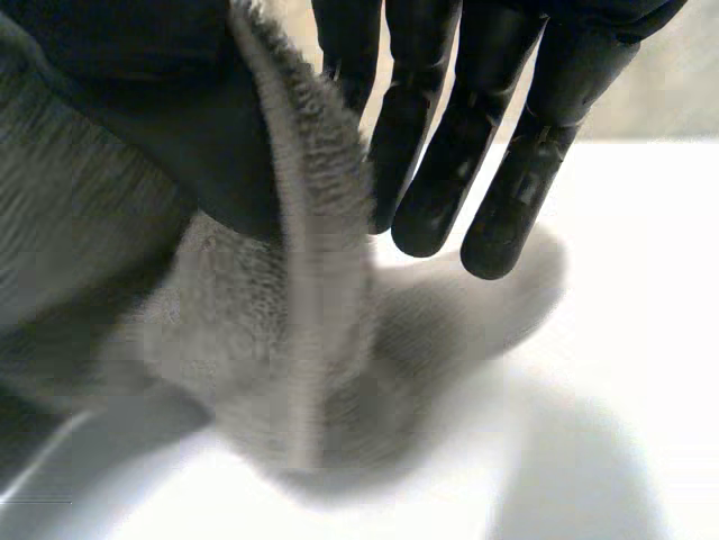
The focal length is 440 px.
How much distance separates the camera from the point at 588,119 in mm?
595

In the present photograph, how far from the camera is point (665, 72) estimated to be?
52.5 cm

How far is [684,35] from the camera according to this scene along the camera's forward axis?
0.50 meters

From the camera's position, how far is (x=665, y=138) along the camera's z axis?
54.9cm

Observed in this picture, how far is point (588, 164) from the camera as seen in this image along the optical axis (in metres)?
0.49

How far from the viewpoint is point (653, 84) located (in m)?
0.54

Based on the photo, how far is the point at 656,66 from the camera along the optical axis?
1.731 ft
